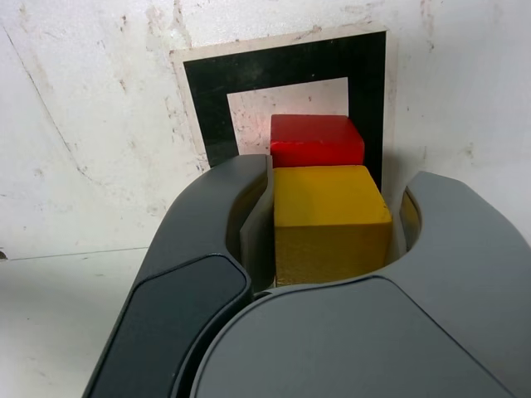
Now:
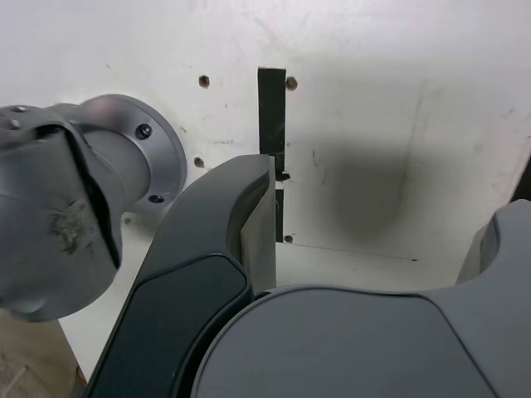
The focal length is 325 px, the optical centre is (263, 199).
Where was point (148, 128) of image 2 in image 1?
out of view
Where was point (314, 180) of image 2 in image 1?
out of view
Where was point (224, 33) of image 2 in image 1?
out of view
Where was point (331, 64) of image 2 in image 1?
out of view
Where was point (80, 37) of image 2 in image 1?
out of view
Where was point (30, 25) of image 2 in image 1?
out of view
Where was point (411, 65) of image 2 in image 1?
out of view
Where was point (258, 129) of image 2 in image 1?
out of view
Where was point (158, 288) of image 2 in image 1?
on the gripper
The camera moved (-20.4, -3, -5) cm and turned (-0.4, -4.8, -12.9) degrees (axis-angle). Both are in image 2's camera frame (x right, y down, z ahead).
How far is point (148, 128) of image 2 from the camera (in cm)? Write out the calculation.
In image 1: out of view, so can't triangulate
Estimated depth: about 26.5 cm
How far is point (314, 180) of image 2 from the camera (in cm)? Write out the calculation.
In image 1: out of view, so can't triangulate
Estimated depth: about 26.7 cm
